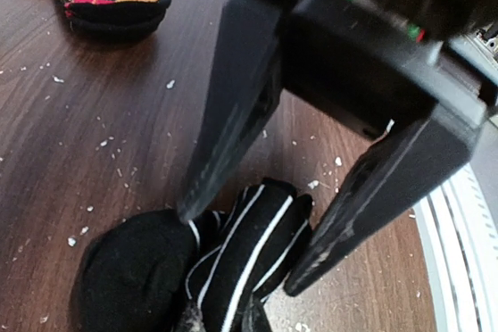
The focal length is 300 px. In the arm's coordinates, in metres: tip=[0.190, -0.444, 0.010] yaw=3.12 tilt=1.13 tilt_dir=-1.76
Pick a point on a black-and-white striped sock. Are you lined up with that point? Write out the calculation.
Black-and-white striped sock: at (141, 282)
Where the gripper would land, going straight down: (223, 310)
Offset right in the image ≈ -0.028 m
Offset up in the image ≈ 0.008 m
Image right, in the arm's axes = (cos(yaw), sin(yaw)) = (cos(3.12), sin(3.12)) = (-1.000, 0.022)
Image up, in the arm's axes = (-sin(yaw), cos(yaw)) = (-0.022, -1.000)
Move = offset right · image right + offset up · image up = -0.028 · (-1.000, 0.022) + 0.008 · (-0.022, -1.000) = (0.028, -0.009) m
Goal = tip + move = (0.190, -0.444) + (0.028, -0.009) = (0.218, -0.453) m
Length of the move = √(0.028² + (-0.009)²) = 0.029 m
Lined up (within 0.02 m)? 0.029 ≥ 0.02, so no
